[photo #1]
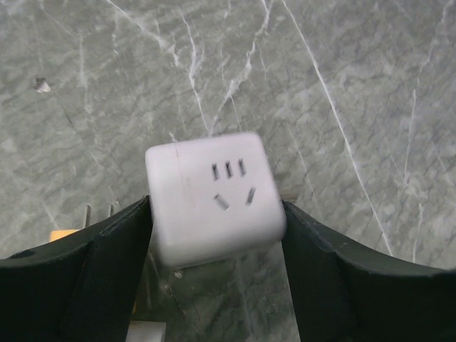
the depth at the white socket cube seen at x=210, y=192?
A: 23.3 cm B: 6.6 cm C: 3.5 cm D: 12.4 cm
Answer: D
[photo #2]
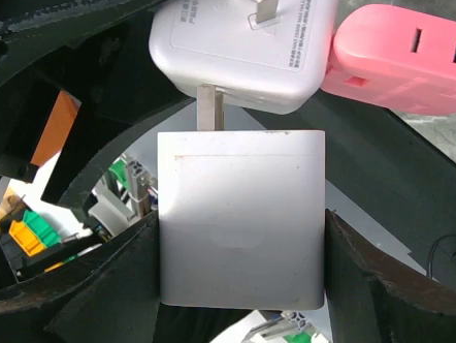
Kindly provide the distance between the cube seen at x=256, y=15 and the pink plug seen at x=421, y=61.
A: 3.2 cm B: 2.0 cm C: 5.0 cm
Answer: C
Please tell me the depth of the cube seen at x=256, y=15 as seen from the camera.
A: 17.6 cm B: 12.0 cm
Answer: B
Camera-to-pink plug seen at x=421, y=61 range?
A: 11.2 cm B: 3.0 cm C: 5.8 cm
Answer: A
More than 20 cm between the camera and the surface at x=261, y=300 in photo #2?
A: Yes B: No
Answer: B
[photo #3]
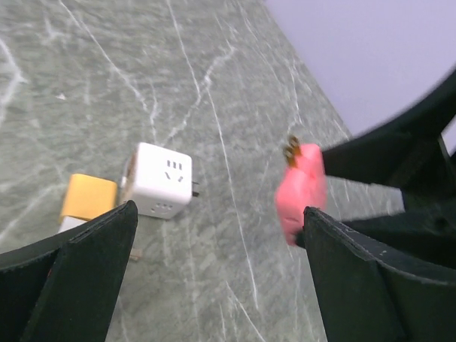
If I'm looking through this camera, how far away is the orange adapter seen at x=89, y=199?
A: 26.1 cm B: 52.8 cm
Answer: A
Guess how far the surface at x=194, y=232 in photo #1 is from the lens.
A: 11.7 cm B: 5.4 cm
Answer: A
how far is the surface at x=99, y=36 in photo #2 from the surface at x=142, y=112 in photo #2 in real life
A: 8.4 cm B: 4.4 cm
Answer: B
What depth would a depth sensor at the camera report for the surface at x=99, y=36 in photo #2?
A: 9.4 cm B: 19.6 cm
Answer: B
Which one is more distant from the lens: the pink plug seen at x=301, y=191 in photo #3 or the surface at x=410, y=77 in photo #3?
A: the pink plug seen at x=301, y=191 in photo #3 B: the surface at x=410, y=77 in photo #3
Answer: B
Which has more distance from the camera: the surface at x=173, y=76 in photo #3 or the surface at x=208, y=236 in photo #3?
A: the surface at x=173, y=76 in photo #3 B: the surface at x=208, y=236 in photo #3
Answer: A
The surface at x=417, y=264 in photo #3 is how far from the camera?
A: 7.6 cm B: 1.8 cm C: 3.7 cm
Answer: A
